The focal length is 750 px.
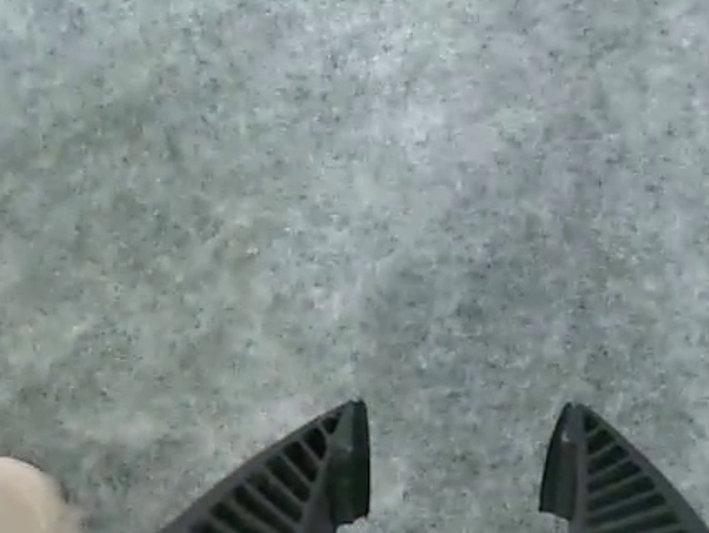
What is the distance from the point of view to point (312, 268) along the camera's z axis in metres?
0.186

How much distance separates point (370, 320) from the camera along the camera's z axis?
0.595ft

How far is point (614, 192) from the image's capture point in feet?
0.599

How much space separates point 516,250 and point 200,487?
3.68 inches

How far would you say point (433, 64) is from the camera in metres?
0.197

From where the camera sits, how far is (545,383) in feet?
0.568

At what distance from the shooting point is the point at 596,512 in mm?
101

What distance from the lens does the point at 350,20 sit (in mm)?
203

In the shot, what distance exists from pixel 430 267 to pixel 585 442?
7.4 cm

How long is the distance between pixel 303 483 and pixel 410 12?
0.135 m

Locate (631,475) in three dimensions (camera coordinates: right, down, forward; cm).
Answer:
(4.1, 3.1, 10.9)

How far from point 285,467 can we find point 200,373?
0.240ft

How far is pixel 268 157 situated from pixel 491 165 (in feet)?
0.185

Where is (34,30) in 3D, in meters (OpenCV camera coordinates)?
(-0.085, -0.063, 0.212)

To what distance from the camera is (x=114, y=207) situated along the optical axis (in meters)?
0.197

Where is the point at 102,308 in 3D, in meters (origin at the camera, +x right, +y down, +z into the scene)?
(-0.062, 0.011, 0.190)

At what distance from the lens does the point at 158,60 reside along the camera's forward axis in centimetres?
20.6

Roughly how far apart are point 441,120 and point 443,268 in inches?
1.53
